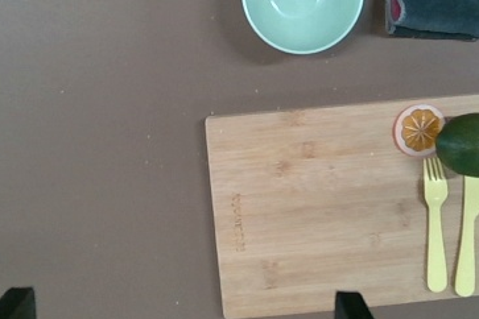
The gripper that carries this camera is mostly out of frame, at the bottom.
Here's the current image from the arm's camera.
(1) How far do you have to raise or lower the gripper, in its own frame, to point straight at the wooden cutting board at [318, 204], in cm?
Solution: down: 8.4 centimeters
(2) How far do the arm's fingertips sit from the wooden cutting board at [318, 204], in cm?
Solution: 42.5 centimeters
